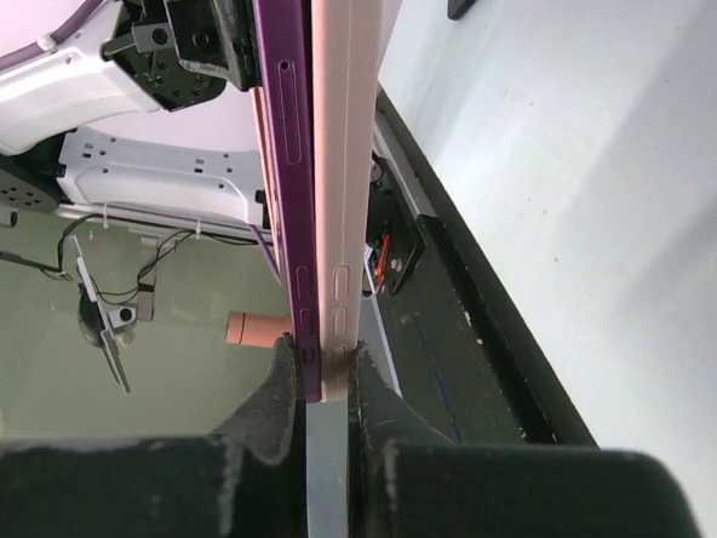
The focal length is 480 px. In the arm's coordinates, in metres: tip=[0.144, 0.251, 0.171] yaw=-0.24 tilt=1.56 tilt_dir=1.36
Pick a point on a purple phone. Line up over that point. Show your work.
Purple phone: pixel (282, 147)
Where the gripper would land: (698, 408)
Error right in the image: about 0.062 m, ignoring height (the point only appears left of the landing spot because of the viewpoint)
Error up in the image: about 0.009 m
Image right, in the arm's axes = (cos(yaw), sin(yaw)) = (cos(-0.24), sin(-0.24)) = (0.971, -0.238)
Image up, in the arm's axes = (-sin(yaw), cos(yaw)) = (0.238, 0.971)
Move = error right * image right + error up * image up = 0.062 * (0.971, -0.238) + 0.009 * (0.238, 0.971) = (0.062, -0.006) m
Goal = tip + move = (0.144, 0.251) + (0.062, -0.006) = (0.206, 0.245) m
Distance to move = sqrt(0.062^2 + (-0.006)^2) = 0.062 m
Already lined up (within 0.02 m)? 0.062 >= 0.02, so no
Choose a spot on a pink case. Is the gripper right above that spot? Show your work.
Pink case: pixel (343, 182)
Where the gripper would land: (698, 408)
Error right in the image: about 0.061 m, ignoring height (the point only appears left of the landing spot because of the viewpoint)
Error up in the image: about 0.003 m
Image right, in the arm's axes = (cos(yaw), sin(yaw)) = (cos(-0.24), sin(-0.24)) = (0.971, -0.238)
Image up, in the arm's axes = (-sin(yaw), cos(yaw)) = (0.238, 0.971)
Move = error right * image right + error up * image up = 0.061 * (0.971, -0.238) + 0.003 * (0.238, 0.971) = (0.060, -0.012) m
Goal = tip + move = (0.144, 0.251) + (0.060, -0.012) = (0.204, 0.239) m
Distance to move = sqrt(0.060^2 + (-0.012)^2) = 0.061 m
Lined up (within 0.02 m)? 0.061 >= 0.02, so no
